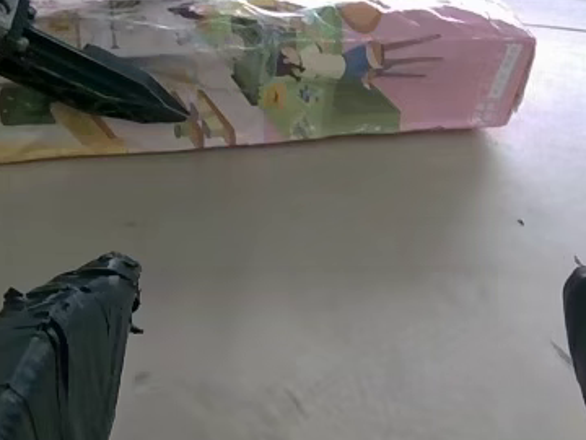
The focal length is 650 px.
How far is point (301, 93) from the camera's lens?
289mm

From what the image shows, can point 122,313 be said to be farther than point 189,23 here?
No

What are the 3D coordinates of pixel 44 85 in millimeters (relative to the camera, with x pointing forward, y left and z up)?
(251, 97, 52)

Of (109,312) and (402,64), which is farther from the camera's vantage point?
(402,64)

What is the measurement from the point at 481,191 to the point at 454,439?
0.128 m

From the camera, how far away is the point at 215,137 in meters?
0.286

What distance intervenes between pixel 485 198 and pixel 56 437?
24.2 cm

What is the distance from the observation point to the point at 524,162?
0.306 metres

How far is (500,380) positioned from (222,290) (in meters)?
0.097

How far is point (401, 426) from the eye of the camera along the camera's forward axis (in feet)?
0.625

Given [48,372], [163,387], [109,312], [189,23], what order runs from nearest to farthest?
[48,372], [109,312], [163,387], [189,23]

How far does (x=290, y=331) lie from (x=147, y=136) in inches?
4.52

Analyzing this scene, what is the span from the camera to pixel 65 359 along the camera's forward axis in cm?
7.4

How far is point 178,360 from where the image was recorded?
0.200 m

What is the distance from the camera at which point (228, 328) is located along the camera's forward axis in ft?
0.696

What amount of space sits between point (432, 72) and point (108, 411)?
0.248m

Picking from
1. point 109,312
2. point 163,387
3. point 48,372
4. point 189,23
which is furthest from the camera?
point 189,23

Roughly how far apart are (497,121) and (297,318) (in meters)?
0.164

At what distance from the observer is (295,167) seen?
28.4 cm

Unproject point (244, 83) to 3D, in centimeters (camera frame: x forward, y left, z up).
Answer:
(28.0, 2.1, 5.8)

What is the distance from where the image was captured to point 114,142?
0.275 metres

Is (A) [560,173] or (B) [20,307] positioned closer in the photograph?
(B) [20,307]

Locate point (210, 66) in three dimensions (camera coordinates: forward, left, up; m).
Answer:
(0.274, 0.035, 0.065)
